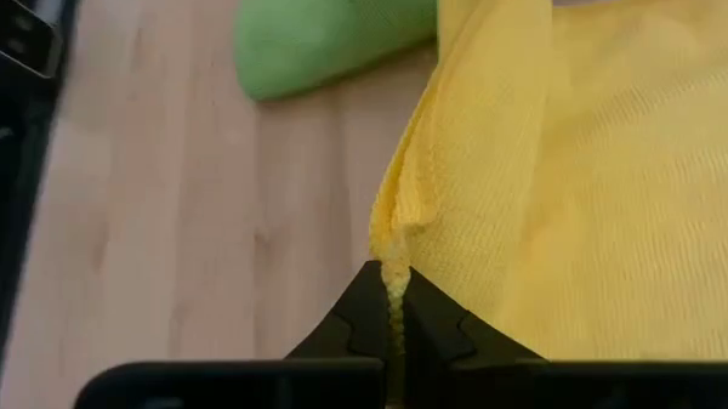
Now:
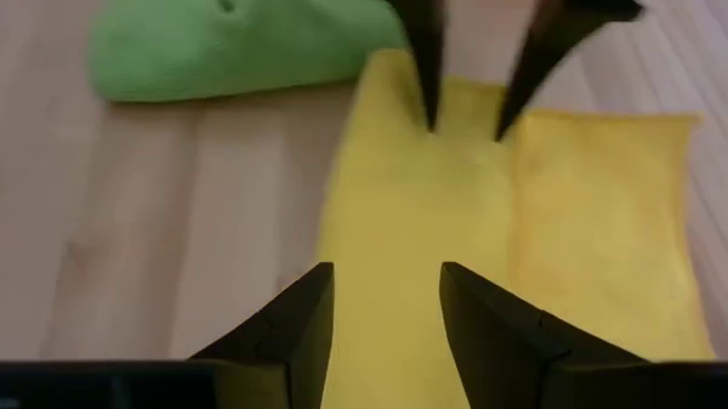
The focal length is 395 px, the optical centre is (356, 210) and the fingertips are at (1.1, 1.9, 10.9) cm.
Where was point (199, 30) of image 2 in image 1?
[324, 5]
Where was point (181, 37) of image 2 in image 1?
[301, 19]
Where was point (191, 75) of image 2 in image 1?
[321, 58]
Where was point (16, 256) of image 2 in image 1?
[219, 250]
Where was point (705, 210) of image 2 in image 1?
out of view
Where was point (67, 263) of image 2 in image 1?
[257, 252]
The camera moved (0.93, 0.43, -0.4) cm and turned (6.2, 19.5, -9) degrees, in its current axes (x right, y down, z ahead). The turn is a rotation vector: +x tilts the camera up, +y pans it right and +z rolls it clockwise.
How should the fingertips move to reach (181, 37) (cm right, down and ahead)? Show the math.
In image 1: (301, 19)
Lens distortion: small, but the point shifts too little to triangulate reliably
Depth by eye ≈ 19.6 cm
Right of the camera ≈ -8.8 cm
Down from the camera ≈ -8.7 cm
Offset = (right, down, depth) - fingertips = (-8.8, -8.7, 19.6) - (1.1, 1.9, 10.9) = (-9.9, -10.6, 8.7) cm
Between the fingers? no
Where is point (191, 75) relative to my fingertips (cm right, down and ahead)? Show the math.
In image 1: (321, 58)
Lens distortion: small, but the point shifts too little to triangulate reliably
Depth by eye ≈ 20.1 cm
Right of the camera = (x - centre x) × depth / focal length = (191 - 356) × 20.1 / 395 = -8.4 cm
Down from the camera = (y - centre y) × depth / focal length = (75 - 210) × 20.1 / 395 = -6.9 cm
Offset = (right, down, depth) - fingertips = (-8.4, -6.9, 20.1) - (1.1, 1.9, 10.9) = (-9.5, -8.8, 9.2) cm
Between the fingers? no
